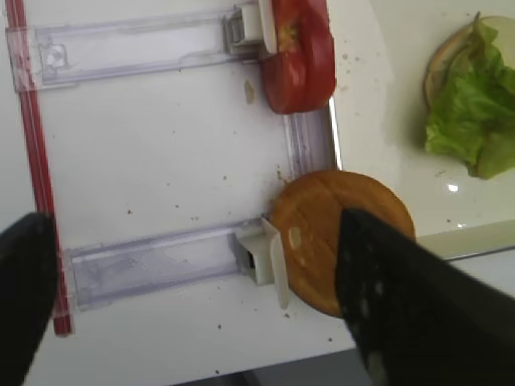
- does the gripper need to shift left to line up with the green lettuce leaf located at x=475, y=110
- no
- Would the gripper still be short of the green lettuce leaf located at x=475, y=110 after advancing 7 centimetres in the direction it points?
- yes
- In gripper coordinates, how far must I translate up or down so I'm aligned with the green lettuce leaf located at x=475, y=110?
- 2.6 centimetres down
